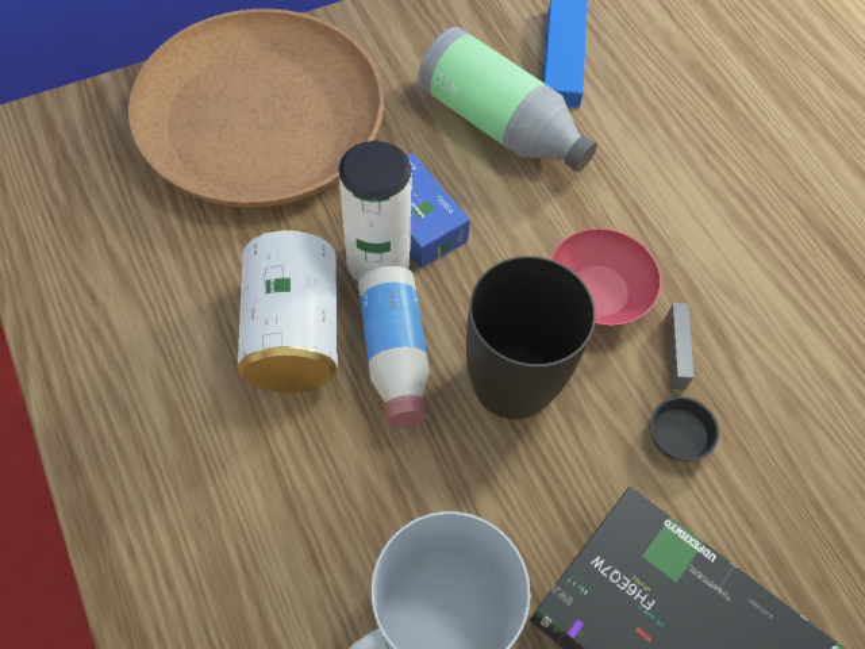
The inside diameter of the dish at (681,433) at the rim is 48mm.
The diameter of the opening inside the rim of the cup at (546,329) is 84mm.
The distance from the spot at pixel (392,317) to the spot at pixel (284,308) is 85mm.
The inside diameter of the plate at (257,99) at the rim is 221mm.
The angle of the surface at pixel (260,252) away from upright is 58 degrees.
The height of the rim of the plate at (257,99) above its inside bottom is 26mm.
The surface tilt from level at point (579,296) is 89 degrees.
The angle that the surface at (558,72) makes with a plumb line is 90 degrees.
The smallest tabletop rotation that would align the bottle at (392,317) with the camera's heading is 12 degrees.
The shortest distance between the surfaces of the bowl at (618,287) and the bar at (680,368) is 14mm.
